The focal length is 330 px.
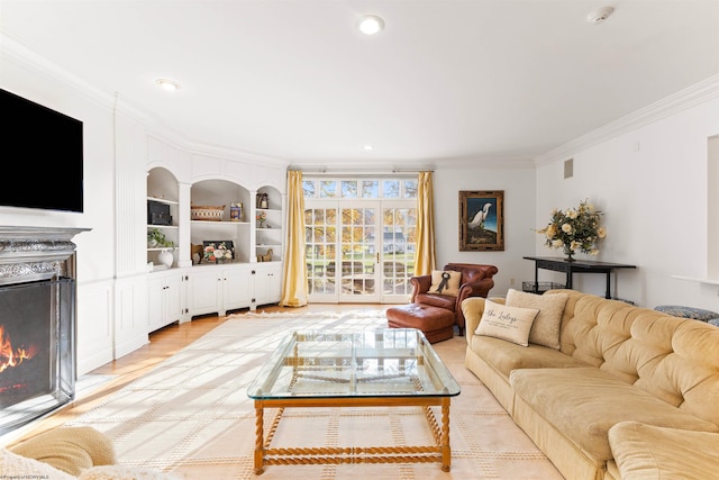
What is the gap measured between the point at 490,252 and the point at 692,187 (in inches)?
123

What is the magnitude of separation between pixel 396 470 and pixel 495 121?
3.80 m

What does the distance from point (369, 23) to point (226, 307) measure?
4601 millimetres

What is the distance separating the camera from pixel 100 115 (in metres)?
3.25

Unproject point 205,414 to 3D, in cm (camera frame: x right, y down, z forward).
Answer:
(-113, 127, 241)

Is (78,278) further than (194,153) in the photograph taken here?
No

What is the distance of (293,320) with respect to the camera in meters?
4.97

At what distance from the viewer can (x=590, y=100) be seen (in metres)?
3.43

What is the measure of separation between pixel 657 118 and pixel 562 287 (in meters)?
2.60

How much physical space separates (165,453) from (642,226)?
5.03 meters

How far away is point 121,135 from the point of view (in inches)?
139

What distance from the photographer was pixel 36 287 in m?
2.44

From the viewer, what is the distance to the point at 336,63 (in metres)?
2.65

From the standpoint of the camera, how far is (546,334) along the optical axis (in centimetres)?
261

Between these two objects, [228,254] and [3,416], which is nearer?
[3,416]

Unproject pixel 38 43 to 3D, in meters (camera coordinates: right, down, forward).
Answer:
(-2.36, -1.45, 2.42)

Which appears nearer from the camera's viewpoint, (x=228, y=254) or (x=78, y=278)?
(x=78, y=278)

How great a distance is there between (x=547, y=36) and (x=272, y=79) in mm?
2178

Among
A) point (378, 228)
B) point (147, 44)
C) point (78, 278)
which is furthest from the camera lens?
point (378, 228)

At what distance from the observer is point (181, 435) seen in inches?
84.8

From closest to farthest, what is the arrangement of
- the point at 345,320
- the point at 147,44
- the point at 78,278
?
the point at 147,44
the point at 78,278
the point at 345,320

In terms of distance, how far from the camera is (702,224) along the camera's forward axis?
316 cm

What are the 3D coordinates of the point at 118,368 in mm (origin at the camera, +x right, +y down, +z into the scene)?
(-2349, 1249, 3215)
